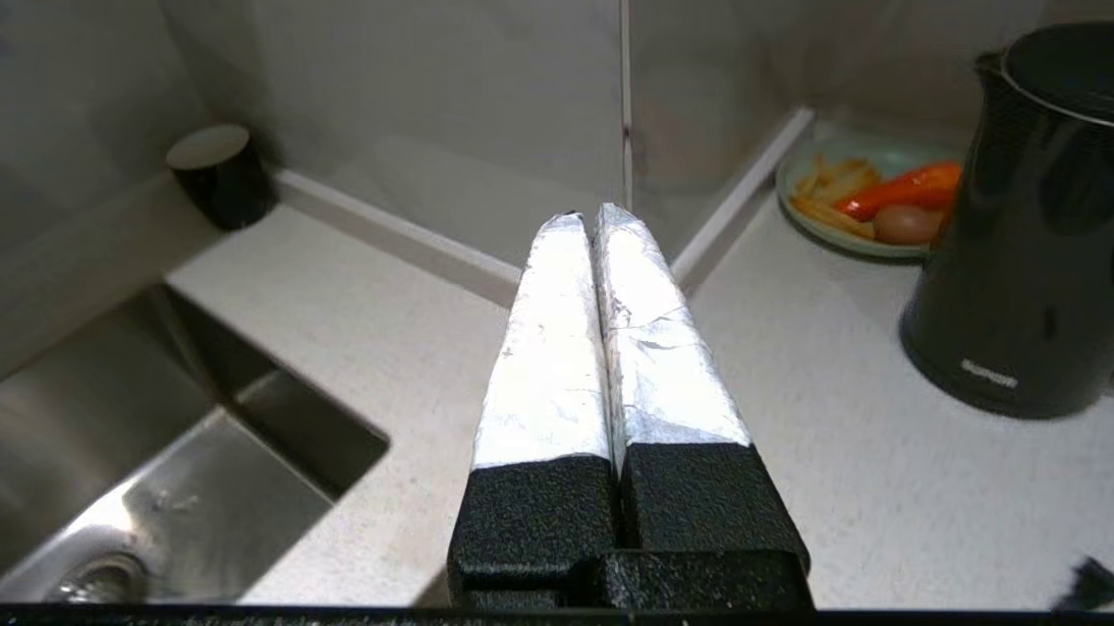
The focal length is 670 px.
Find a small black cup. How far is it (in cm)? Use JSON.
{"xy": [218, 175], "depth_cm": 72.2}
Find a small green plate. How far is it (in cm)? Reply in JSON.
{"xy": [835, 238], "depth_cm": 62.8}
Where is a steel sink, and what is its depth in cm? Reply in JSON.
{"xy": [81, 494], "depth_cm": 74.9}
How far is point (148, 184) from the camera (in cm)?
79.4
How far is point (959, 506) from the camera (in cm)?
44.2
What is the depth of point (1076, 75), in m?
0.382
